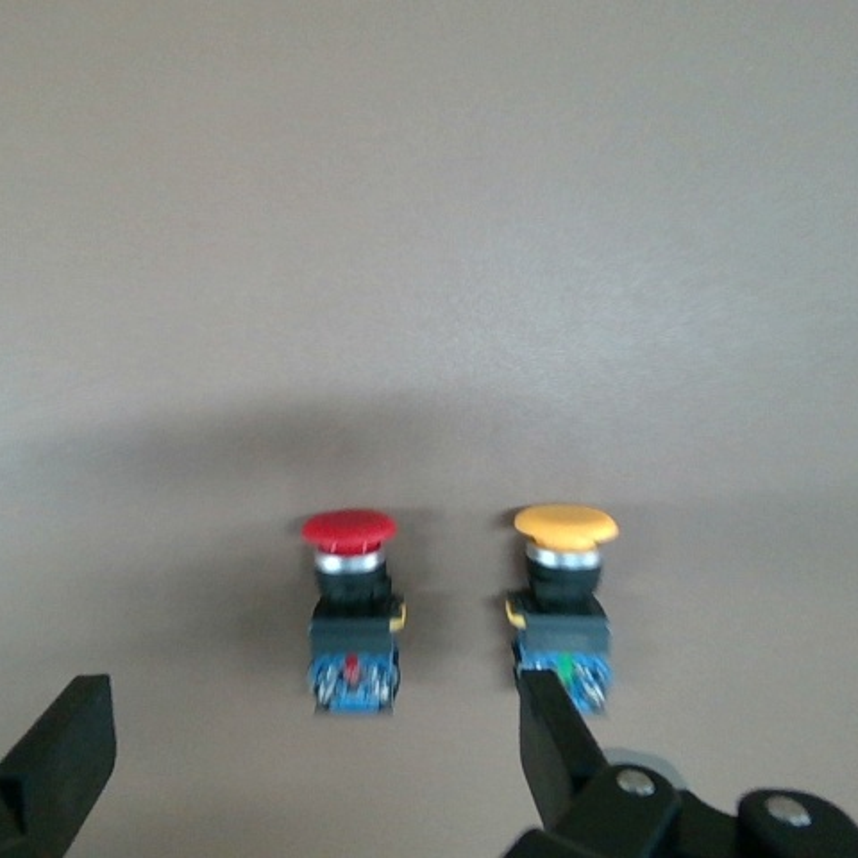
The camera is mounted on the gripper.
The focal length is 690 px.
I need the approach-axis distance from the fingertips to the red button seen at 353,606. Measure in centimeters. 10.8
What is the depth gap between the gripper fingertips and the orange button seen at 567,599, along the approach direction only in centimeters? 9.6
Could you tell me how far to the left or right the red button seen at 353,606 is from the fingers in centimeters? Count right as positive. +0.8
To get my fingers lined up with the orange button seen at 567,599, which way and how far do I move sideways in centimeters? Use signs: + is right. +9.0
